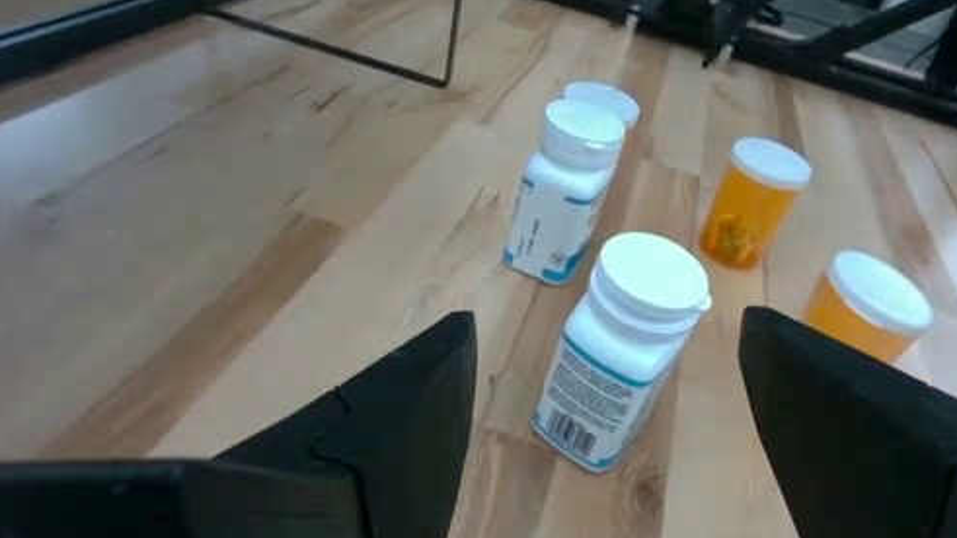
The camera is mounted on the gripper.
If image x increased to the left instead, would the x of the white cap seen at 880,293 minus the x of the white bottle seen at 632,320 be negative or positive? negative
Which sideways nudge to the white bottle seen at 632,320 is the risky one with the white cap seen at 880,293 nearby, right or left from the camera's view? right
